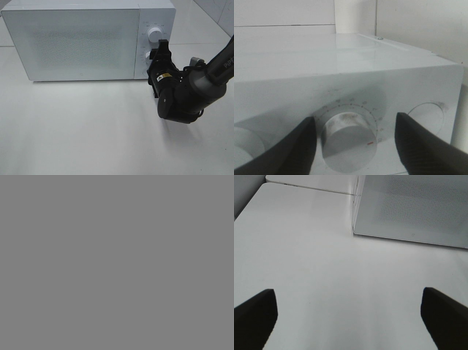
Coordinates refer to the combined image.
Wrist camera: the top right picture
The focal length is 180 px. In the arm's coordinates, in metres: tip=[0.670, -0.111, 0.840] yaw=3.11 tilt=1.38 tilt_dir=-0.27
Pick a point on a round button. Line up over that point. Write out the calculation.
Round button: at (426, 116)
Where the gripper would land: (351, 128)
Offset right in the picture ≈ -0.005 m (measured in the arm's xy plane; from this camera angle, the point appears right of the landing spot)
Offset up in the picture ≈ 0.003 m
Picture right, in the arm's axes = (cos(yaw), sin(yaw)) = (cos(3.11), sin(3.11)) = (-1.000, 0.032)
Picture up, in the arm's axes = (-sin(yaw), cos(yaw)) = (-0.032, -1.000)
Move = offset right * picture right + offset up * picture up = -0.005 * (-1.000, 0.032) + 0.003 * (-0.032, -1.000) = (0.005, -0.003) m
New position = tip + move = (0.670, -0.111) + (0.005, -0.003) = (0.675, -0.114) m
Length of the move = sqrt(0.005^2 + (-0.003)^2) = 0.006 m
Lined up already (within 0.02 m)? 0.006 < 0.02, so yes
